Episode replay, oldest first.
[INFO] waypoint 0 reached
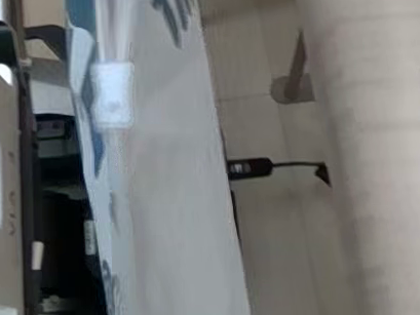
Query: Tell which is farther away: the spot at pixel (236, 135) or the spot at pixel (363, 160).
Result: That's the spot at pixel (236, 135).
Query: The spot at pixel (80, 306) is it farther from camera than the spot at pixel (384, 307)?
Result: Yes.
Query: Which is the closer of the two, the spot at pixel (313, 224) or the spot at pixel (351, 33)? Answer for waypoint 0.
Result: Going with the spot at pixel (351, 33).
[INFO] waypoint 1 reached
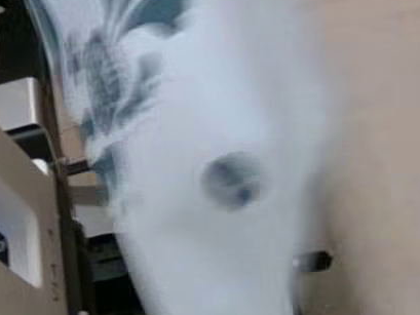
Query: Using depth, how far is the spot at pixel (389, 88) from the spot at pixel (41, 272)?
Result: About 12 in, straight-line.
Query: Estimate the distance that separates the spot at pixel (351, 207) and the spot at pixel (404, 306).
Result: Roughly 2 in.
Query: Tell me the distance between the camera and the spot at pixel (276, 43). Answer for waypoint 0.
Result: 47 in from the camera.
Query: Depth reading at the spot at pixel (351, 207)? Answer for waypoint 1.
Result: Close to 13 in.
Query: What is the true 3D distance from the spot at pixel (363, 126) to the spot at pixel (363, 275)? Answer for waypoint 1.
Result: ~3 in
